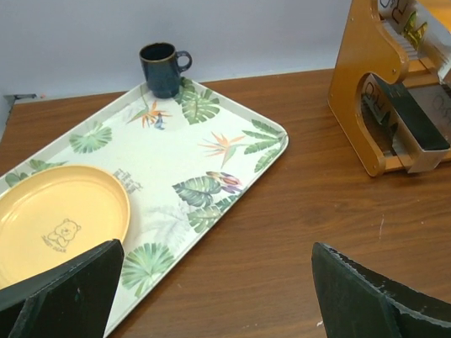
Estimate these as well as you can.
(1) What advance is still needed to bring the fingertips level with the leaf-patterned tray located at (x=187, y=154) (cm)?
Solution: ~32 cm
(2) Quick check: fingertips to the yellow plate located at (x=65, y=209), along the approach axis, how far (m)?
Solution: ~0.21 m
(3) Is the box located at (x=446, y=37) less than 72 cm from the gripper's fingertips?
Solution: yes
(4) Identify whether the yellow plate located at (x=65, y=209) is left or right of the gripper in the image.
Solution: left
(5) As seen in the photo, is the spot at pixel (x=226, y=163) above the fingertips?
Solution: yes
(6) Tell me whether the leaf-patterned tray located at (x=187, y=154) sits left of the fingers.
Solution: yes
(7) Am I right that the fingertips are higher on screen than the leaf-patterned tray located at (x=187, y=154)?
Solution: no
